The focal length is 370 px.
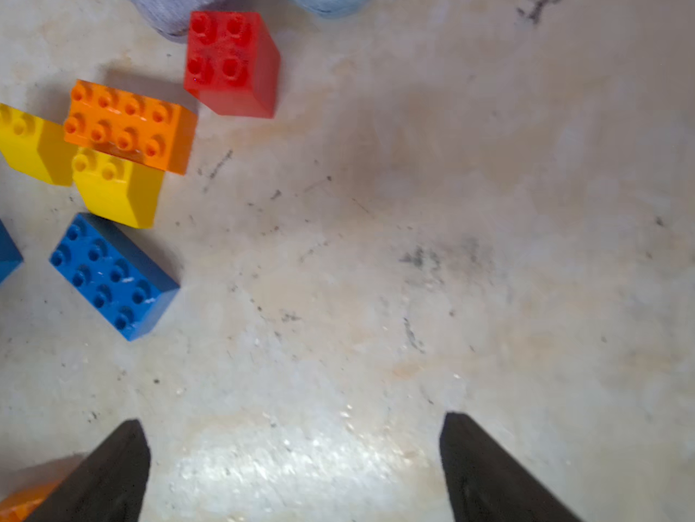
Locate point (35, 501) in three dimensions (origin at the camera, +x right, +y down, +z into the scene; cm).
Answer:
(-18.0, 13.0, 19.2)

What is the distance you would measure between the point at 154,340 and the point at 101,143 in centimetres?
10.7

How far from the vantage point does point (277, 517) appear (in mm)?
202

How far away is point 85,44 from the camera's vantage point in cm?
19.2

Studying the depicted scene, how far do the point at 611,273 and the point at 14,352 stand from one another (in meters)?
0.332

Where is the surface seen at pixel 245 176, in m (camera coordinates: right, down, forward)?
(-0.056, -0.043, 0.191)

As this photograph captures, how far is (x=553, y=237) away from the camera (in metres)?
0.187

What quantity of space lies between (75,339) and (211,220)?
0.112 m

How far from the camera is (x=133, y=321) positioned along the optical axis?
7.03 inches

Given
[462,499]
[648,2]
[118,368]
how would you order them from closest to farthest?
1. [462,499]
2. [648,2]
3. [118,368]

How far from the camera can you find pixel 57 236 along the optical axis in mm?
199

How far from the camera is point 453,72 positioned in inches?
7.24

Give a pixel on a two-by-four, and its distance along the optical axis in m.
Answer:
(112, 274), 0.177 m

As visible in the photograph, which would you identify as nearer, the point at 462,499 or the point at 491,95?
the point at 462,499

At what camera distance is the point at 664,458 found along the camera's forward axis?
0.629ft

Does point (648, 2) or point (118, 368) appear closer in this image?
point (648, 2)

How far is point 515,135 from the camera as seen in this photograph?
0.185m

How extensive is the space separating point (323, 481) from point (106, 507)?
0.143 metres
